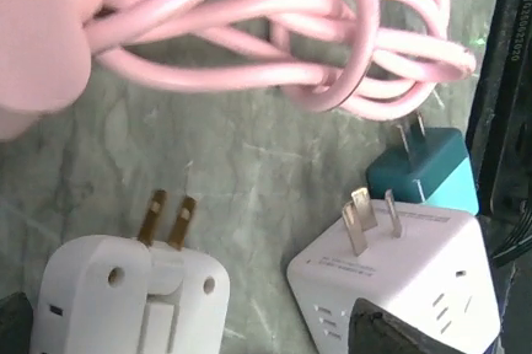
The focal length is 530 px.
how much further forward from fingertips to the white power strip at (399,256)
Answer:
Around 3.3 cm
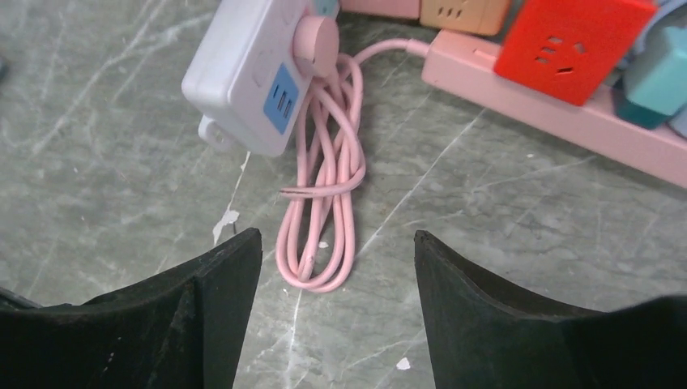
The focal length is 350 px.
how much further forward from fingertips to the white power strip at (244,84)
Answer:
Around 7.4 cm
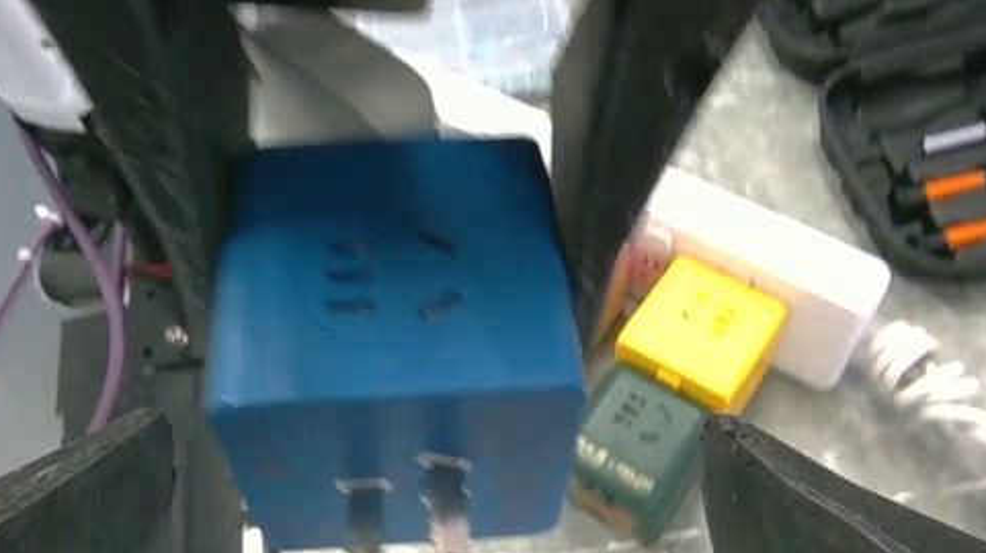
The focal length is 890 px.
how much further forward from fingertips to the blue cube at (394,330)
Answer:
Around 0.9 cm
